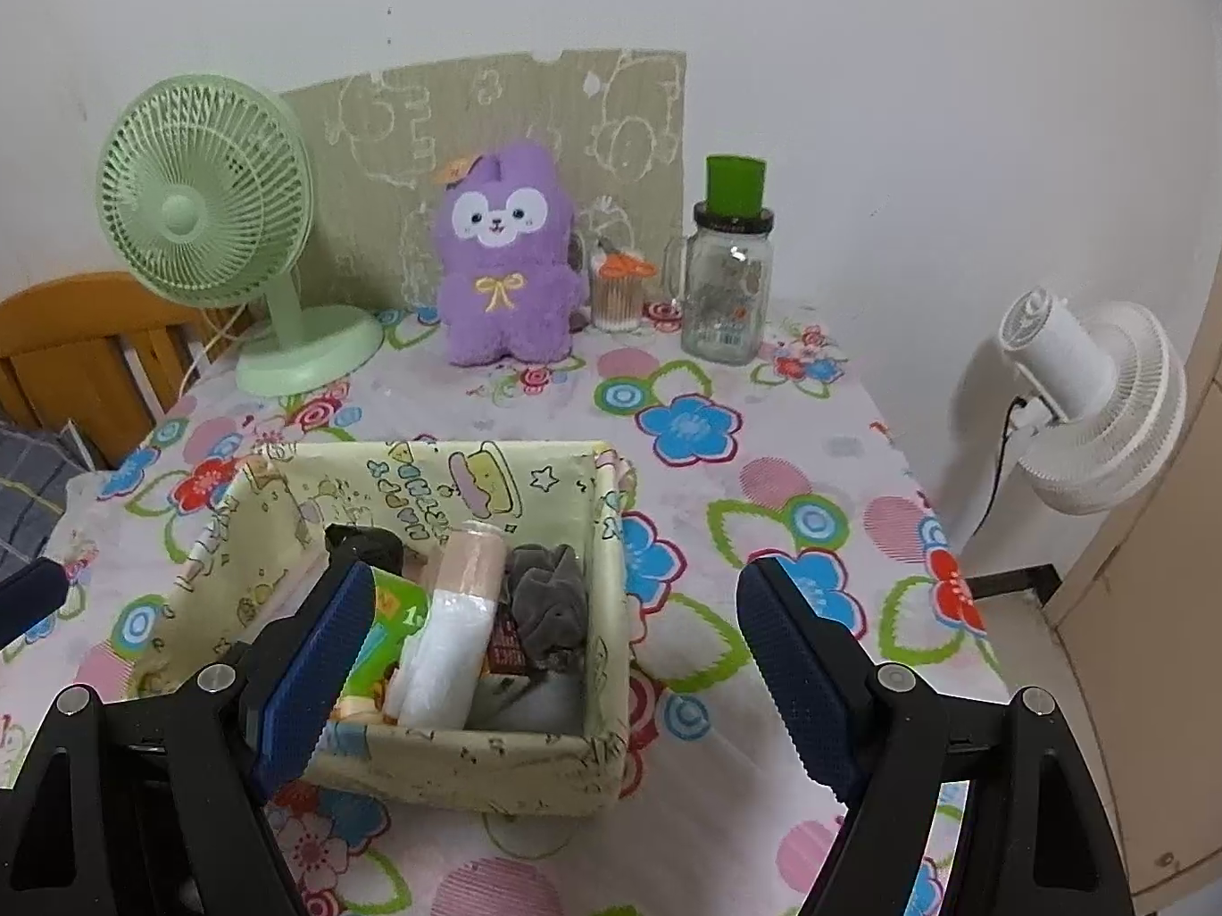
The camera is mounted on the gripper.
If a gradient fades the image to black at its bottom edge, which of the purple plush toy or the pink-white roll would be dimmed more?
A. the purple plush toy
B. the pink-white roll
B.
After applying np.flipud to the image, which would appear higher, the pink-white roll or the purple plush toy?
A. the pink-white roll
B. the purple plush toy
A.
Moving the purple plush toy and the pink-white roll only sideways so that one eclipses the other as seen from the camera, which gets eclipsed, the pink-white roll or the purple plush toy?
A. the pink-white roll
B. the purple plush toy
B.
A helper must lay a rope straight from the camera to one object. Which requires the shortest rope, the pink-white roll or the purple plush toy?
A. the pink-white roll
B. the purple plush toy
A.
